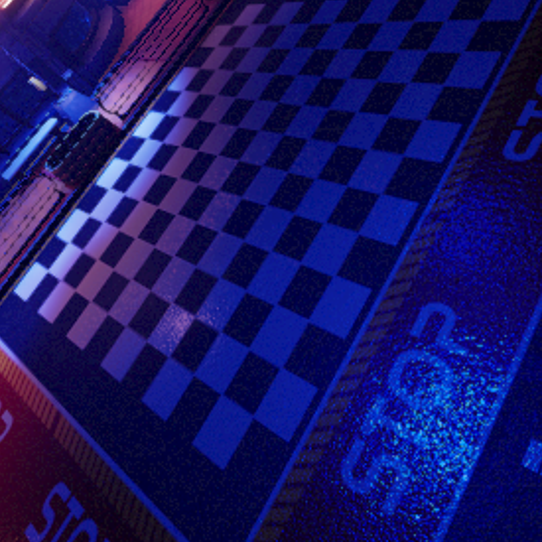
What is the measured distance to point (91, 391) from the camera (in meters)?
14.2

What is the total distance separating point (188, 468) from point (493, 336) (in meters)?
5.65

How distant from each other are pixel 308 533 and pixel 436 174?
6119 mm

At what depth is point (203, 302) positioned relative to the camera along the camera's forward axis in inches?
529

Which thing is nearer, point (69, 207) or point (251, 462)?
point (251, 462)

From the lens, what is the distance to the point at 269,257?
12927 millimetres

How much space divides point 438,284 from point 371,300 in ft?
4.02

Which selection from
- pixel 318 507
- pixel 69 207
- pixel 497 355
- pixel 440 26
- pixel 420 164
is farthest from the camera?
pixel 69 207

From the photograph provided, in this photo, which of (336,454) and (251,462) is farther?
(251,462)

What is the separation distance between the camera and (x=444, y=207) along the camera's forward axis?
10839 millimetres

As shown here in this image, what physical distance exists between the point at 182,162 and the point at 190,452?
7.79 metres

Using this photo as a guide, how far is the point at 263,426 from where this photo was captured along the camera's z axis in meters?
11.1

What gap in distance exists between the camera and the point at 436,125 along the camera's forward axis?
11864 millimetres

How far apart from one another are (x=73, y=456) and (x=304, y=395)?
5355mm

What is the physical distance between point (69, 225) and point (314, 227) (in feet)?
29.2

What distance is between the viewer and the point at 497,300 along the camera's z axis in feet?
31.1

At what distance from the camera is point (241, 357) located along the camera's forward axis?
12.1 meters

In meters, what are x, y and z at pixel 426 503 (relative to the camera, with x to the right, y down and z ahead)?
(2.08, 2.95, 8.86)

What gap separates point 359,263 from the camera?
37.5 feet

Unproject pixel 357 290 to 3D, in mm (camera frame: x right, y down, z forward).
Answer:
(1545, 274, 11160)

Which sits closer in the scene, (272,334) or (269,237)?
(272,334)

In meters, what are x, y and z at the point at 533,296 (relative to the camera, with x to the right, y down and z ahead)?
(3.84, 0.33, 9.15)

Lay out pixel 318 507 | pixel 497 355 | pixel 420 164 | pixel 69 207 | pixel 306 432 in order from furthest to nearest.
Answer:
1. pixel 69 207
2. pixel 420 164
3. pixel 306 432
4. pixel 318 507
5. pixel 497 355
